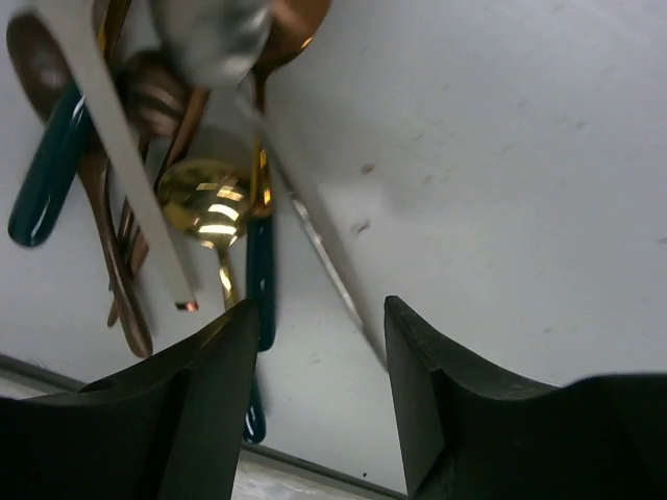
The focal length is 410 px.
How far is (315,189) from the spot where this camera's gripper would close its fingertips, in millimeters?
50

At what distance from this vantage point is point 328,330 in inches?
8.43

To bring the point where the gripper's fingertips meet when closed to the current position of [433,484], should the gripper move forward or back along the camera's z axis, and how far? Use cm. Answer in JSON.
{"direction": "back", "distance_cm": 7.3}

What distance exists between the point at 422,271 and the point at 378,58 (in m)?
0.093

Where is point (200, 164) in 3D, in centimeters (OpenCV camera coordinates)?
(-5.1, -3.4, 15.6)

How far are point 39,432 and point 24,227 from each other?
0.156 metres

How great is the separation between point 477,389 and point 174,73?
0.141 metres

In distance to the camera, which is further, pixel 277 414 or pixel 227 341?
pixel 277 414

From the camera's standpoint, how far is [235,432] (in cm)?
10.8

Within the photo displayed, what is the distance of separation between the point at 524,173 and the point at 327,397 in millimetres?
164

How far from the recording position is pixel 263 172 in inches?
6.34

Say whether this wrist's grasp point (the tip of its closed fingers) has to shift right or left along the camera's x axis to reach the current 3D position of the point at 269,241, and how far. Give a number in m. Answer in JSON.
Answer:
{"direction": "left", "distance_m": 0.024}

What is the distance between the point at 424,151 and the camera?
0.158 meters

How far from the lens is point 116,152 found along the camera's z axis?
147mm

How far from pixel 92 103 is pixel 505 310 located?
192 mm

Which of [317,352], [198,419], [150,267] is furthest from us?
[317,352]

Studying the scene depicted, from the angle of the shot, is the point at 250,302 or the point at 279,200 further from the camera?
the point at 279,200

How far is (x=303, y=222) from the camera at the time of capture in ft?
0.588

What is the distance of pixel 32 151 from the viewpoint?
0.169 metres

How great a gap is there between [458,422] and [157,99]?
5.82 inches

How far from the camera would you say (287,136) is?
0.522 ft

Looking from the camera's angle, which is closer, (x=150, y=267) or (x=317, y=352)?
(x=150, y=267)

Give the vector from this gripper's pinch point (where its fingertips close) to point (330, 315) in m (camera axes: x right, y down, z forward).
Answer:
(0.003, 0.012, 0.059)

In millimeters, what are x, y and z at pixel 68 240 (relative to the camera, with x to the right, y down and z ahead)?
(-127, -6, 193)

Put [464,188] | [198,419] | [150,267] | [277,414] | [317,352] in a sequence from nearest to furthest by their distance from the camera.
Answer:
[198,419] < [464,188] < [150,267] < [317,352] < [277,414]

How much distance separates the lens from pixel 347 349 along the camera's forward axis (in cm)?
22.1

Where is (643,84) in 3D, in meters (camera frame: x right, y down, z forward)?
(0.106, -0.058, 0.140)
